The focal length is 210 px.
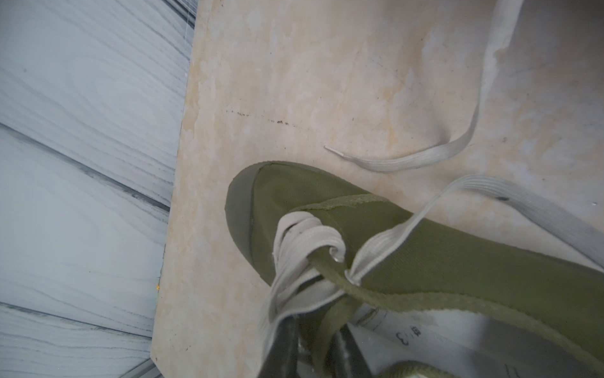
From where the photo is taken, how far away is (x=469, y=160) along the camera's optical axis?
0.129 meters

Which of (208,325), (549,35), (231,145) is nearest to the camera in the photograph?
(549,35)

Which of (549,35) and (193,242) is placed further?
(193,242)

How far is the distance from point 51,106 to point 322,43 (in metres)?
0.247

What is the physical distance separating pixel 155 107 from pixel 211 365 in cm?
30.2

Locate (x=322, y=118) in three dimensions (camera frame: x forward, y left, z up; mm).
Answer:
(177, -17, 53)

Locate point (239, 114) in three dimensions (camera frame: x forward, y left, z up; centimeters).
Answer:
(22.3, 6.3, 7.0)

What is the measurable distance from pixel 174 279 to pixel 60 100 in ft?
0.718

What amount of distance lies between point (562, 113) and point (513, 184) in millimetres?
38

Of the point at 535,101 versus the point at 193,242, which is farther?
the point at 193,242

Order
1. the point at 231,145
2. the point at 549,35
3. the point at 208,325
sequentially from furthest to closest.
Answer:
the point at 208,325, the point at 231,145, the point at 549,35

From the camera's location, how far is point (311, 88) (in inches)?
7.11

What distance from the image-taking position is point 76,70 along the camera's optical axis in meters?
0.208

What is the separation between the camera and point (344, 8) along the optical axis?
164 mm

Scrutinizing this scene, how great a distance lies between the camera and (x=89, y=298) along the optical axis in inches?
10.67

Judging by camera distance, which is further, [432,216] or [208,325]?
[208,325]

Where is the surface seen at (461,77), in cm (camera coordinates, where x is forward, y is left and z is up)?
(13.0, -9.6, 6.2)

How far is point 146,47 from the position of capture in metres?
0.237

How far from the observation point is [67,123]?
21.3cm

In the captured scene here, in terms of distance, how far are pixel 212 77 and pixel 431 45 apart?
0.208 m

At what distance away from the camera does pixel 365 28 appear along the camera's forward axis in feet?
0.516

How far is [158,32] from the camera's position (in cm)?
24.0

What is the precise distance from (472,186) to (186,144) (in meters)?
0.286
